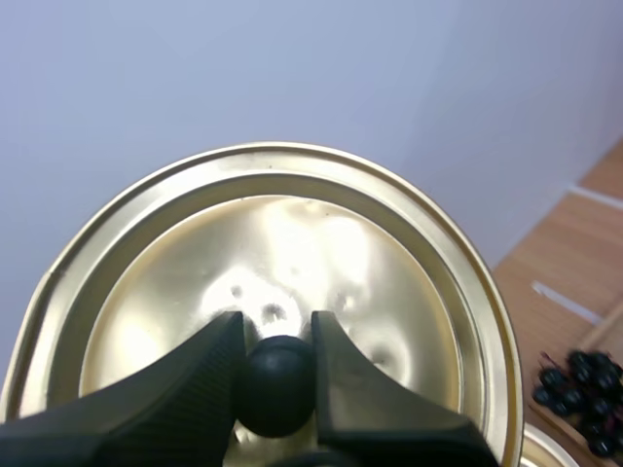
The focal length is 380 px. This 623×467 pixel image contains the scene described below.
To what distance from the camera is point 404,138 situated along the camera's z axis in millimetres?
354

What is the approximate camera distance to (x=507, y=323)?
133 mm

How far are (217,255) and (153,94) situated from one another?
14.9 centimetres

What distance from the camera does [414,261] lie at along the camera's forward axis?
145 millimetres

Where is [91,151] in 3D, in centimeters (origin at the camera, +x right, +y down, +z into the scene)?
(-14.0, -4.8, 23.3)

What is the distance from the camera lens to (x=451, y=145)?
388 millimetres

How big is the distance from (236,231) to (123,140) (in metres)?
0.14

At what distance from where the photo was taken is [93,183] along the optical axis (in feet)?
0.79

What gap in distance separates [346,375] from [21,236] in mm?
246

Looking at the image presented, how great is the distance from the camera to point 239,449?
4.78 inches

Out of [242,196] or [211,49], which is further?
[211,49]

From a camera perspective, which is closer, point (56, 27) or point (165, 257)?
point (165, 257)

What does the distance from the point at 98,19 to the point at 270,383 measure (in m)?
0.22

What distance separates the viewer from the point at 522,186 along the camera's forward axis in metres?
0.48

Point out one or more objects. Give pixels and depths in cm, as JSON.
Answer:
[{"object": "lid", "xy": [293, 224], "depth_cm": 14.5}]

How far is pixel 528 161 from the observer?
466mm

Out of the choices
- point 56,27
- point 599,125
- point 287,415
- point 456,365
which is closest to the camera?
point 287,415

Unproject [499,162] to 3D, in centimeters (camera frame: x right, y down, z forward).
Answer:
(21.3, -7.6, 44.0)
